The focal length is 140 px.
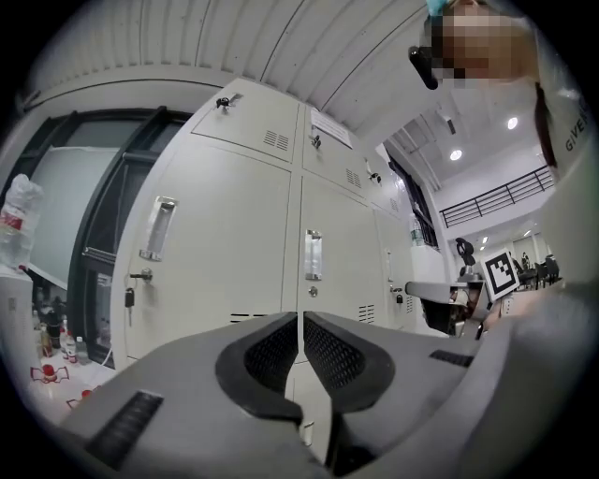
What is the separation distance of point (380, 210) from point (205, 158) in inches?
22.87

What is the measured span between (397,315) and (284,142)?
66.5 cm

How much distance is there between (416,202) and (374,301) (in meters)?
4.72

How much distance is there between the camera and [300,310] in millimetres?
253

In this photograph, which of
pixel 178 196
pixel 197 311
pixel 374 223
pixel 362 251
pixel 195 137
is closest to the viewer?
pixel 197 311

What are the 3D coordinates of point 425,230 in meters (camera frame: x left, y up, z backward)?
(-3.554, 0.270, -3.259)

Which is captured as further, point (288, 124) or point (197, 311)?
point (288, 124)

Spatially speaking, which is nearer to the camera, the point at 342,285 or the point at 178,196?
the point at 178,196

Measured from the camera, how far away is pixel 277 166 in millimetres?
320

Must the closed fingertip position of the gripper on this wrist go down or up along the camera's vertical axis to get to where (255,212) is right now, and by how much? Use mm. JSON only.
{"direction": "up", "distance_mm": 106}

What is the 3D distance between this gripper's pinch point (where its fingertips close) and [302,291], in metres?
0.16

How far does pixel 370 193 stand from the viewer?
50.4 centimetres

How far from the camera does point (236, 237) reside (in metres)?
0.23

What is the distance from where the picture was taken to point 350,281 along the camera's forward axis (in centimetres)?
33.2

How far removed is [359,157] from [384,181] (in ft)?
0.60

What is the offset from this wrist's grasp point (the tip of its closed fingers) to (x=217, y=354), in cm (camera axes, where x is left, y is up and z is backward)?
(4.5, 0.3, 6.3)

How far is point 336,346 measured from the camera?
0.07 meters

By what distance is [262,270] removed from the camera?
241 mm

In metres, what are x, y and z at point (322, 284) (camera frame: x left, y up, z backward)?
(-0.047, -0.095, -0.291)

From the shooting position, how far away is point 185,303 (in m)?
0.17

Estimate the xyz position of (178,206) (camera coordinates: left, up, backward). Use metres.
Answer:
(0.210, 0.058, -0.196)

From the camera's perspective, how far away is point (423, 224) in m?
3.28

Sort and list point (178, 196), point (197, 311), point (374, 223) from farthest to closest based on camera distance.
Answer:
point (374, 223) → point (178, 196) → point (197, 311)

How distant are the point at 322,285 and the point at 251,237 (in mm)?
175

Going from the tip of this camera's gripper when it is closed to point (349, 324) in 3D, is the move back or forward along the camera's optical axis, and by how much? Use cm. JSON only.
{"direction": "back", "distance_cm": 2.7}

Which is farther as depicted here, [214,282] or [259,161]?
[259,161]

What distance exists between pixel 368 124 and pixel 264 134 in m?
1.66
